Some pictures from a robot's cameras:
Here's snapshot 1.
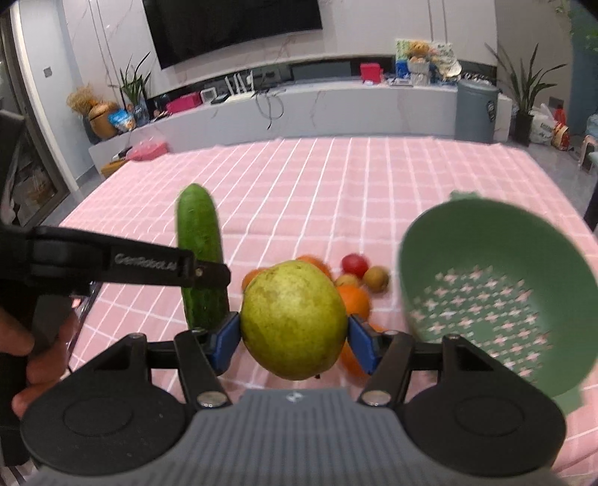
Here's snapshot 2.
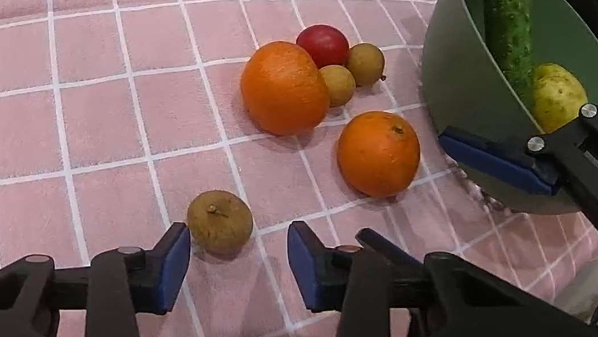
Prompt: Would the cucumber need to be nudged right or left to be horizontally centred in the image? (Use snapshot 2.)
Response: Left

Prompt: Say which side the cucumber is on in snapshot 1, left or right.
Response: Left

